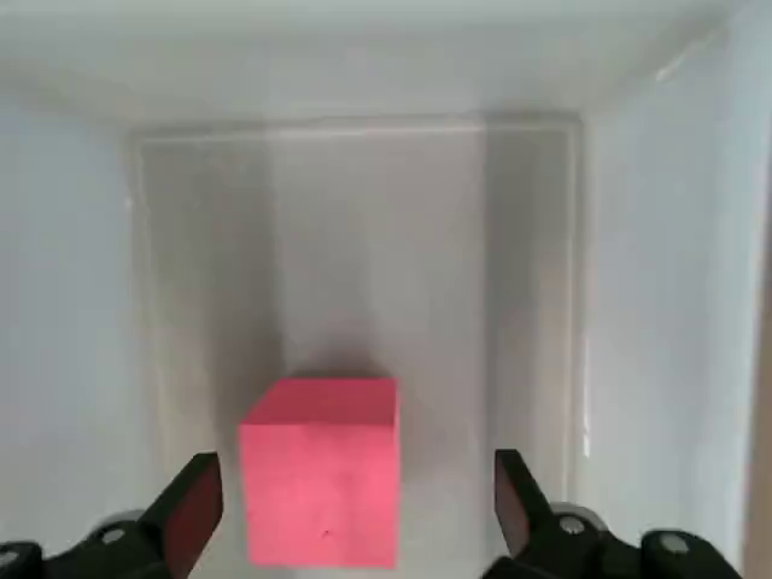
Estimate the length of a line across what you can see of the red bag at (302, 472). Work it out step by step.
Real size ≈ 5.8 cm
Edges: (243, 472), (398, 472)
Size in pixels = 398 − 243 = 155 px
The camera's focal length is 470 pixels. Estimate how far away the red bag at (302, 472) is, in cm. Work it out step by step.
Depth = focal length × real size / size in pixels = 470 × 5.8 / 155 = 17.6 cm
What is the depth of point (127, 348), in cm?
22.6
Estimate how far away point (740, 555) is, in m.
0.133
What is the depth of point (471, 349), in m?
0.230
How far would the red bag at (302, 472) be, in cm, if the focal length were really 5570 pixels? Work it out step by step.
Depth = focal length × real size / size in pixels = 5570 × 5.8 / 155 = 208.4 cm
